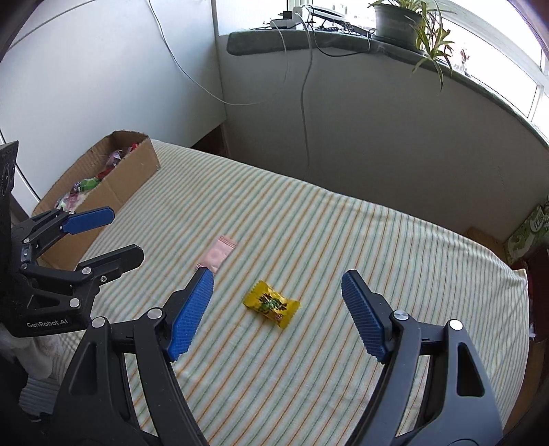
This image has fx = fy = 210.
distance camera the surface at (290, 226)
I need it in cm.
23.5
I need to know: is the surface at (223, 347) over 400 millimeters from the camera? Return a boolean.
false
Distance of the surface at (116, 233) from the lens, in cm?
23.3
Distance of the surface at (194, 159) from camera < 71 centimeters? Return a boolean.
true
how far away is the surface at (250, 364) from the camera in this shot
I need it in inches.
5.8
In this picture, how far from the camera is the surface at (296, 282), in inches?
7.7
